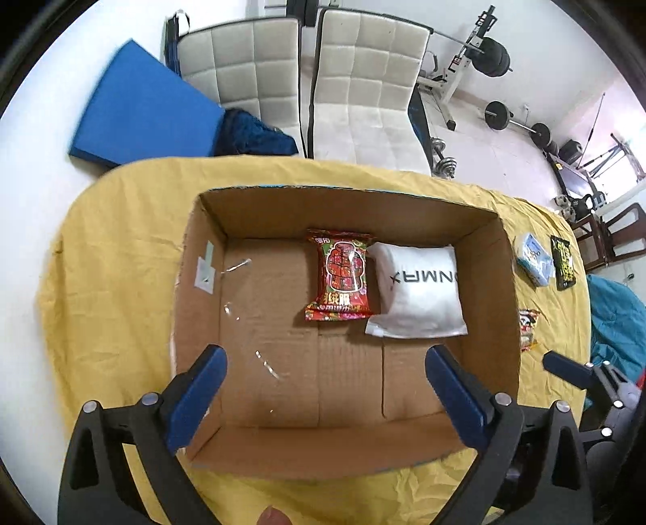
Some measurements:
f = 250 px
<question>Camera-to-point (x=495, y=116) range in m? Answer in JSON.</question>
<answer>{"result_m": 1.441}</answer>
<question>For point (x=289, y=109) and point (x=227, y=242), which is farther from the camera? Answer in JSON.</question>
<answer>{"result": "point (x=289, y=109)"}</answer>
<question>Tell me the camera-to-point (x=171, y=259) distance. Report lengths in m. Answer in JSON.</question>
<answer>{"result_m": 0.278}</answer>
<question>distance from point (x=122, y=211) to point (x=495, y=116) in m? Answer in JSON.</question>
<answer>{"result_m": 2.504}</answer>
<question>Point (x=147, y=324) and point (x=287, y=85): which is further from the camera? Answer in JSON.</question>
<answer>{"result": "point (x=287, y=85)"}</answer>
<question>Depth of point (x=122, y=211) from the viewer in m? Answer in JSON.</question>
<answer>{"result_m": 0.279}</answer>
